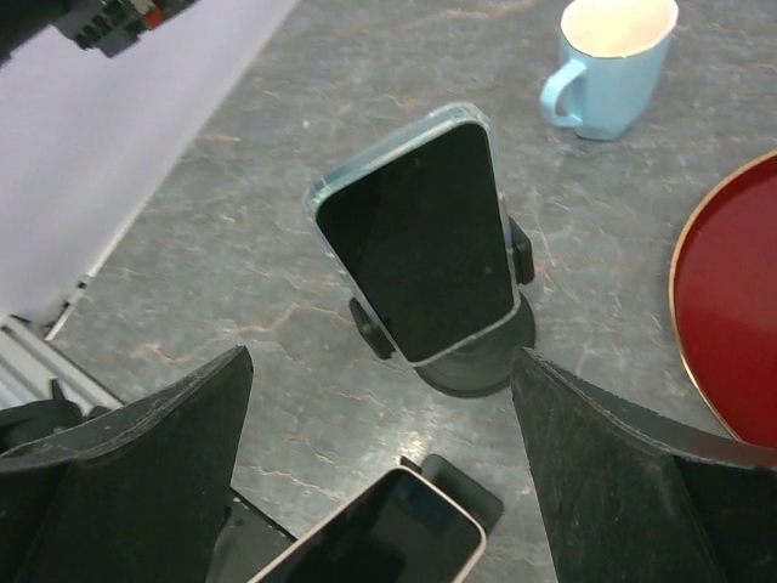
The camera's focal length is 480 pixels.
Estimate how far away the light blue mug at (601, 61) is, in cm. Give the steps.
True size ~ 8.4 cm
Opposite edges: (560, 50), (659, 77)
Apparent size = sqrt((659 - 560)**2 + (77 - 50)**2) = 103 px
Depth = focal length * true size / apparent size = 480 * 8.4 / 103 = 39.1 cm
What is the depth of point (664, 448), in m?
0.073
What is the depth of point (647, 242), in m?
0.403
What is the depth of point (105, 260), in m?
0.585
